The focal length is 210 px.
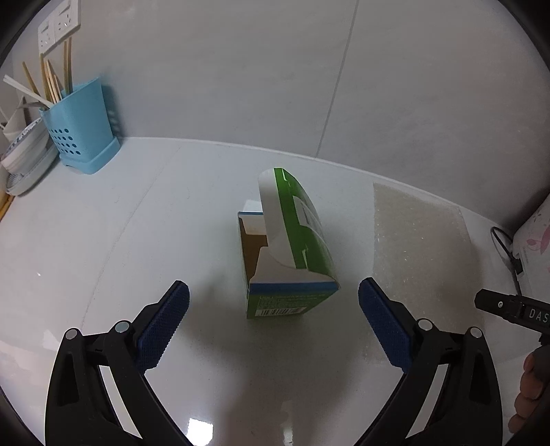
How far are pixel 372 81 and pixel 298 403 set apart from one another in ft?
1.05

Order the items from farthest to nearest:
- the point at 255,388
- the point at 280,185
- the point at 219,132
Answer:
1. the point at 219,132
2. the point at 255,388
3. the point at 280,185

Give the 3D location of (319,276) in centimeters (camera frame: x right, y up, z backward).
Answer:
(2.3, -2.5, -10.0)

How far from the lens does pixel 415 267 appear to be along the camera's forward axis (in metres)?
0.20

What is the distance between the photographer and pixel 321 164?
0.28 metres

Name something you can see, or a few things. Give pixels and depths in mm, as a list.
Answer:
- glossy white desk [137, 240]: 184 mm
- grey tiled wall [240, 69]: 193 mm

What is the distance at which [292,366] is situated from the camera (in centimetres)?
13.9

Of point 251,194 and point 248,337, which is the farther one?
point 251,194

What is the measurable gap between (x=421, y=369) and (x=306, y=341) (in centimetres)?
12.2

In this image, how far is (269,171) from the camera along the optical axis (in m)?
0.09

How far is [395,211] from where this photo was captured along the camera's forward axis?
0.24 meters

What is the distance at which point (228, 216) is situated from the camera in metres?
0.21

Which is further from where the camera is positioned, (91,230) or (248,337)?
(91,230)

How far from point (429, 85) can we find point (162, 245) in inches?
13.57

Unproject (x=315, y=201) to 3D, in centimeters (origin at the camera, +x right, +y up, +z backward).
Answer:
(4.8, 2.7, -23.6)

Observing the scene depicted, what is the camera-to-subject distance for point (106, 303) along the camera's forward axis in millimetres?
142

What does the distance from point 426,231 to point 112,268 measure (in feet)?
1.22

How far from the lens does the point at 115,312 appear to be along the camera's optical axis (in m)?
0.14
